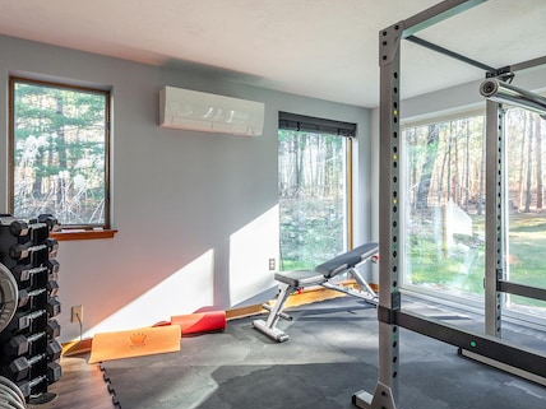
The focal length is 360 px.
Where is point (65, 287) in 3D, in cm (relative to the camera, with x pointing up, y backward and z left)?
(-60, -271, 150)

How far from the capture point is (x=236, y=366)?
2516 mm

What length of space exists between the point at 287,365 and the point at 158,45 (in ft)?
7.95

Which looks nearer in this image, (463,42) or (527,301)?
(463,42)

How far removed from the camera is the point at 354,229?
440 centimetres

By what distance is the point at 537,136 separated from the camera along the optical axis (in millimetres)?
3077

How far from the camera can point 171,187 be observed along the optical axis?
3140 mm

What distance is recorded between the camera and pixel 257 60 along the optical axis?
2874 millimetres

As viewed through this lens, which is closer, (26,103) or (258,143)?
(26,103)

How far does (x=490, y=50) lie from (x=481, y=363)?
89.5 inches

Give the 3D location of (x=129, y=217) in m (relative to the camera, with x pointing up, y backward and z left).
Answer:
(-0.10, -2.94, 1.14)

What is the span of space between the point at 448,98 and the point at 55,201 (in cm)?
370

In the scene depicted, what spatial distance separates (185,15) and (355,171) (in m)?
2.83

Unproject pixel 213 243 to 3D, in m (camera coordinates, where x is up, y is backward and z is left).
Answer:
(-0.36, -3.37, 0.54)

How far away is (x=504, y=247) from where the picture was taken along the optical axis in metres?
3.36

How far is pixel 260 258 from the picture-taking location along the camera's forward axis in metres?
3.67

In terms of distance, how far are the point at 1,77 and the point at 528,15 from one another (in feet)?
11.2

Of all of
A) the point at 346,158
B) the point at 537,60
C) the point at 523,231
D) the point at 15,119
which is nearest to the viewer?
the point at 537,60

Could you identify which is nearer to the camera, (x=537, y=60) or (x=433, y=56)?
(x=537, y=60)

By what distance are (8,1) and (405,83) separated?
10.3 feet

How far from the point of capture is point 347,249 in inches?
174

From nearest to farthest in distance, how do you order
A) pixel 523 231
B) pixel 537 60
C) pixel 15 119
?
pixel 537 60, pixel 15 119, pixel 523 231

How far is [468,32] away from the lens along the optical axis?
2350 mm
